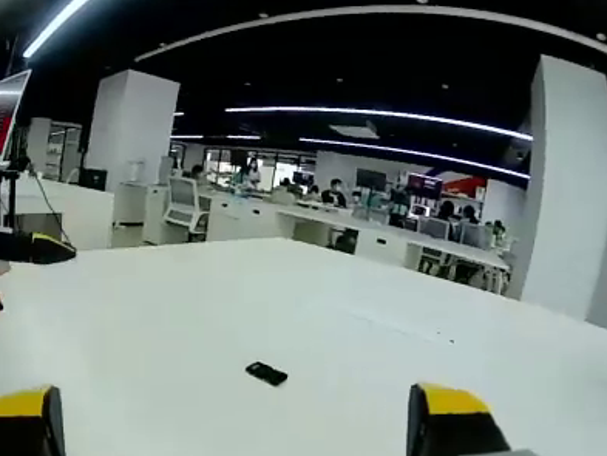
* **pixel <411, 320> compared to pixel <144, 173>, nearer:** pixel <411, 320>
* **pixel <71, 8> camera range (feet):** 7
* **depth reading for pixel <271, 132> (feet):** 18
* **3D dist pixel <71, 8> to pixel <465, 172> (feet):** 20
